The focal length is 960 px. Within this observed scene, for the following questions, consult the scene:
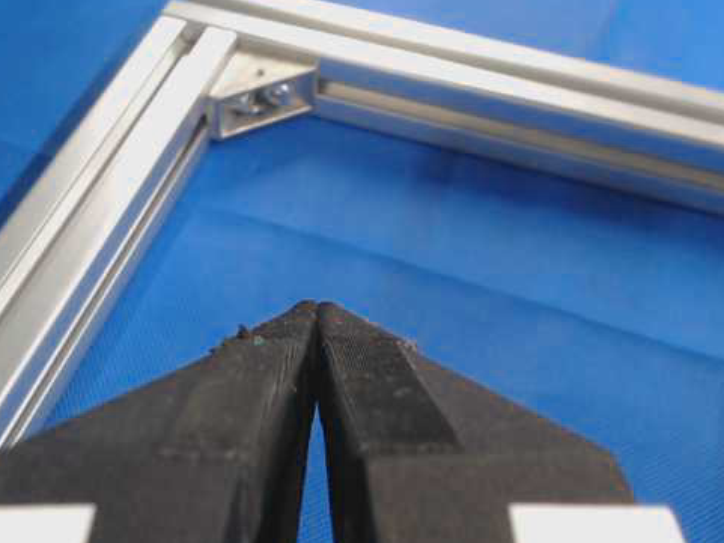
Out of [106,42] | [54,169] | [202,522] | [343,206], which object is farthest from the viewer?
[106,42]

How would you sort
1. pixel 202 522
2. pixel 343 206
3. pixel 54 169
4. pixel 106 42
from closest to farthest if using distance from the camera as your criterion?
pixel 202 522, pixel 54 169, pixel 343 206, pixel 106 42

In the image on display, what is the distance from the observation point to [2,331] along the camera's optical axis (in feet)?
0.80

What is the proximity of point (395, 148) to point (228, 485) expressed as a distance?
0.905 ft

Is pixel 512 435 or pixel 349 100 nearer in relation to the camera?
pixel 512 435

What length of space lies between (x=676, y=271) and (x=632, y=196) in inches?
1.34

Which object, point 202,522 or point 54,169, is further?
point 54,169

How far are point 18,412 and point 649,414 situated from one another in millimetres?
172

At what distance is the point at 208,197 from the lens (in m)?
0.31

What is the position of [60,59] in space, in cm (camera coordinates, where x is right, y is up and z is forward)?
(-11.2, 7.9, 35.3)

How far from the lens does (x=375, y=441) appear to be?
81 mm

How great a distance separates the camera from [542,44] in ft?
1.27

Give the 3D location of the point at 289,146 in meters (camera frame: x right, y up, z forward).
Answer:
(-0.025, 0.043, 0.333)

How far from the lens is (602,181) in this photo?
1.088 ft

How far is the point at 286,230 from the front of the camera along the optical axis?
30.7cm

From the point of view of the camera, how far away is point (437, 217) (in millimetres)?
317

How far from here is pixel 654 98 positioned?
1.054 ft

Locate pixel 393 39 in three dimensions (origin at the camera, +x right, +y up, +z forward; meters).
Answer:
(0.011, 0.080, 0.332)

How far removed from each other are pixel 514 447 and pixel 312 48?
0.26 meters

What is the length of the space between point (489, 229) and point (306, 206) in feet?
0.20

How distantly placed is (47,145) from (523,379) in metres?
0.18

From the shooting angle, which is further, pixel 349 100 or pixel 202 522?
pixel 349 100

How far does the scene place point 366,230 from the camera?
1.019 ft
